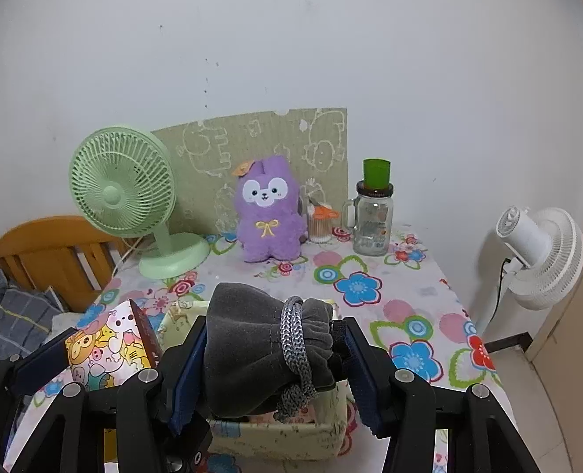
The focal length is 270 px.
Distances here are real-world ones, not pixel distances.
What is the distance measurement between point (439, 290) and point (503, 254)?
0.524 metres

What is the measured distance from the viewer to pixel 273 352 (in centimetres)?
8.9

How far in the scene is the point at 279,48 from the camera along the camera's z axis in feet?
1.534

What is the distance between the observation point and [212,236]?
66.1 centimetres

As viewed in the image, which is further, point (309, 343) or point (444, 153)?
point (444, 153)

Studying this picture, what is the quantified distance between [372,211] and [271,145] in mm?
261

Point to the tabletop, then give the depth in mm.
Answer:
(410, 305), 400 mm

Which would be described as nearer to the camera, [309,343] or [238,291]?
[309,343]

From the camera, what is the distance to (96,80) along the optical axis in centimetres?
45.9

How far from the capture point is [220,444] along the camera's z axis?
0.187m

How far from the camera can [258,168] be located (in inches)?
22.05

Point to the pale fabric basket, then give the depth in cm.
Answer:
(278, 434), 16.4 cm

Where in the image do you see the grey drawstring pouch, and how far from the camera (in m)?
(264, 354), 0.089 m

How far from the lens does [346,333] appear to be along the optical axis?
101mm

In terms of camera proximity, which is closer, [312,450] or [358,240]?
[312,450]

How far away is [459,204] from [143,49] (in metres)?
0.872

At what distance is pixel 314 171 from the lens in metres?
0.603

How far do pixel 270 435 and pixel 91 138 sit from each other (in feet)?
1.569

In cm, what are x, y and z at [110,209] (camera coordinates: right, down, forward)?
(-30.8, -5.1, 38.8)

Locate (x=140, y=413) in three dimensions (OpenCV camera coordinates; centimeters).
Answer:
(-4.0, 4.7, 5.2)
